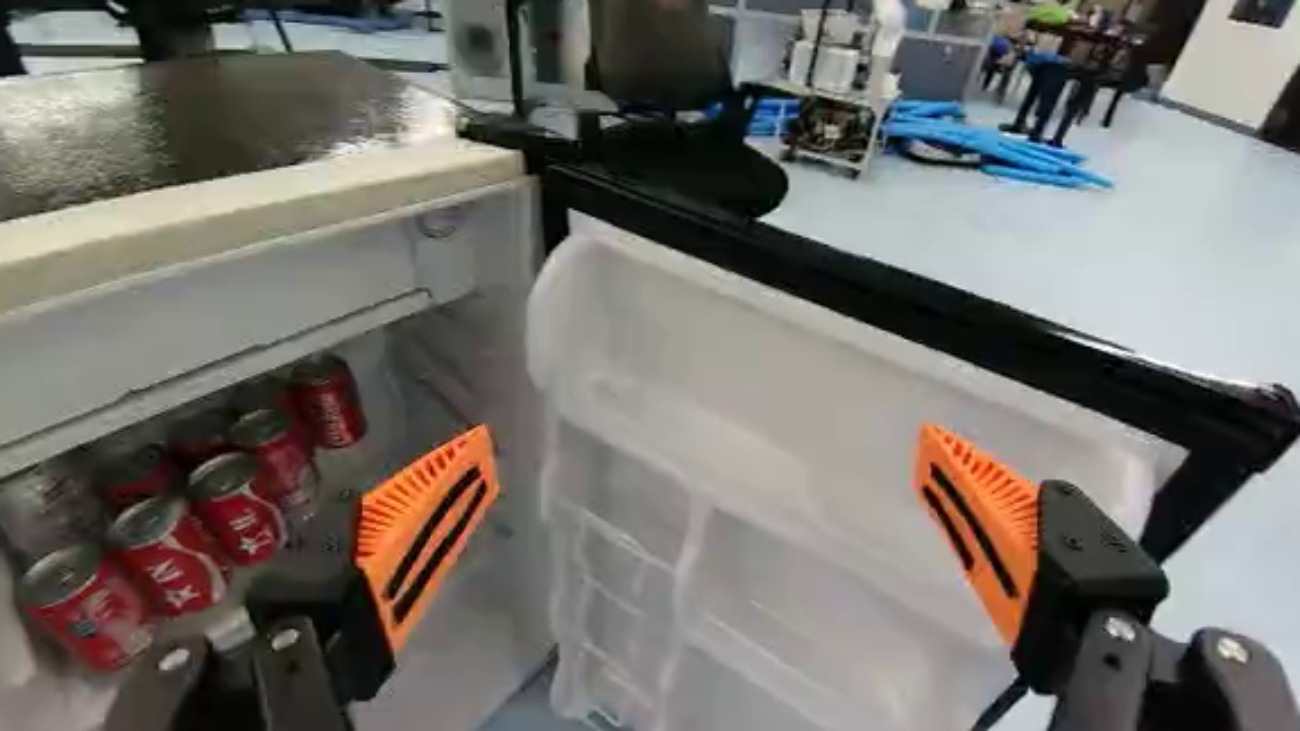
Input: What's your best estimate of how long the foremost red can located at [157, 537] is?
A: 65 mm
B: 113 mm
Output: B
